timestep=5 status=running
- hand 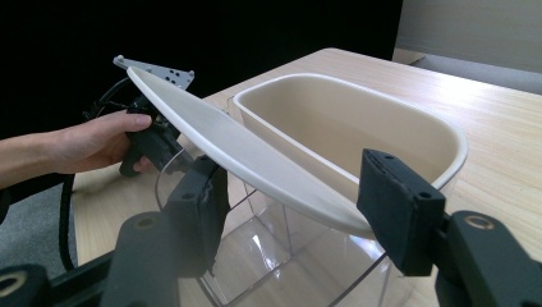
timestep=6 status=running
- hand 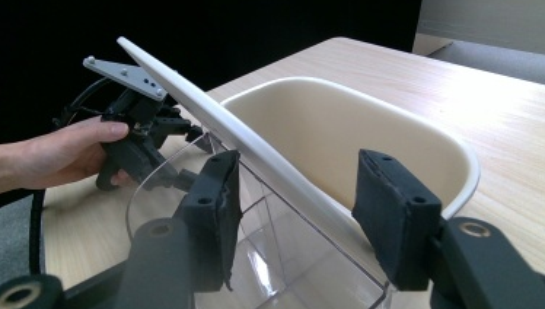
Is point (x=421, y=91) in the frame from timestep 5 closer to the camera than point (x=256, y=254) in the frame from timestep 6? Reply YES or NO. NO.
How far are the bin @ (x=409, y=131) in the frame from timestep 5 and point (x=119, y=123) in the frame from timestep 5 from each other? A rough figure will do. Roughly 11 in.
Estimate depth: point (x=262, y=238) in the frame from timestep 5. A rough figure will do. Roughly 11 in.
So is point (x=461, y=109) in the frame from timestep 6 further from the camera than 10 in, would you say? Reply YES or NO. YES.
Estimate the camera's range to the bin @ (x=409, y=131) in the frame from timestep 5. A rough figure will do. Roughly 7 in.
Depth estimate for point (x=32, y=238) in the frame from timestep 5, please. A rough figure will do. Roughly 50 in.
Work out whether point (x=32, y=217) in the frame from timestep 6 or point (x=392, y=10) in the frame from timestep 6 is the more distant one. Point (x=392, y=10) in the frame from timestep 6.
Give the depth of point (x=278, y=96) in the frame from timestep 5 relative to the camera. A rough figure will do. Roughly 9 in.
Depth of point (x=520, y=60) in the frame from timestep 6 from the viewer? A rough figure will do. Roughly 56 in.
